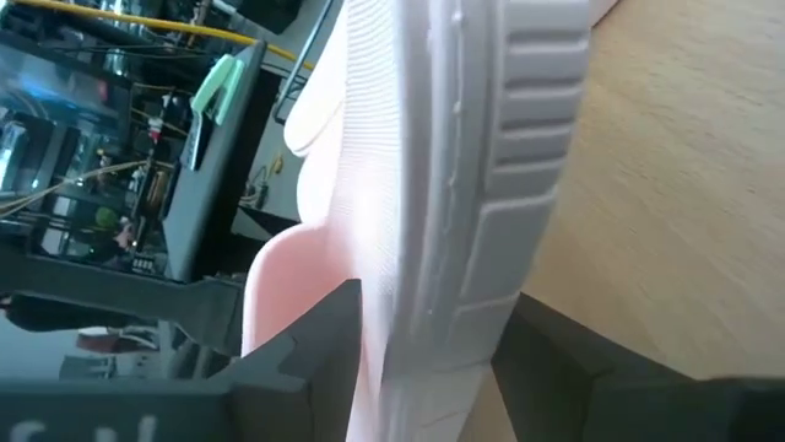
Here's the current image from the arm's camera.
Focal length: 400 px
**How far are the pincers' tips from the ribbed sole located at column 428, row 184? In inches, please. Leave out the unit.**
1.9

